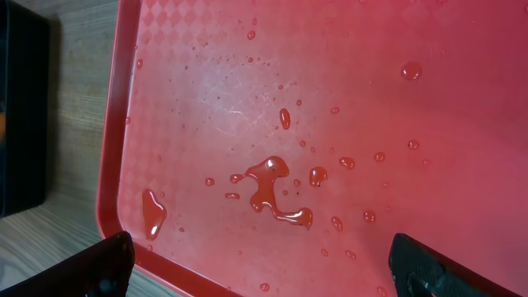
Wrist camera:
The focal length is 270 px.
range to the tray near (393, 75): 17.0 cm
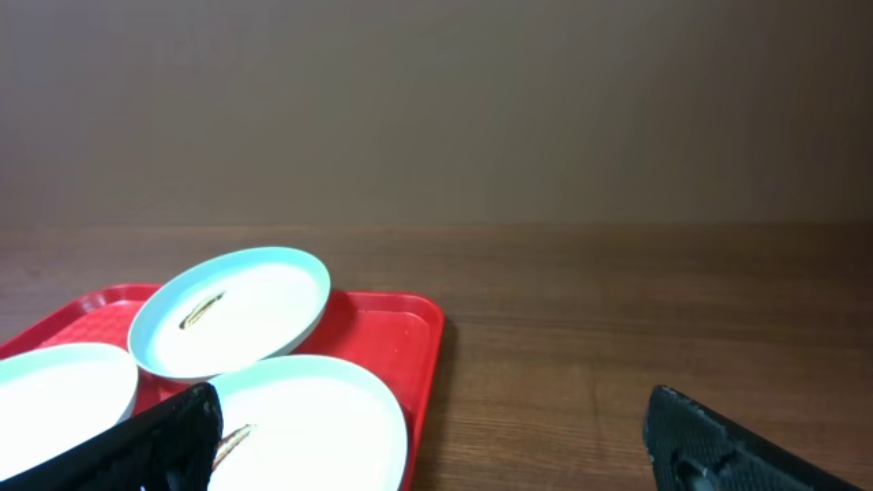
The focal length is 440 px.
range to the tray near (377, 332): 41.6 cm
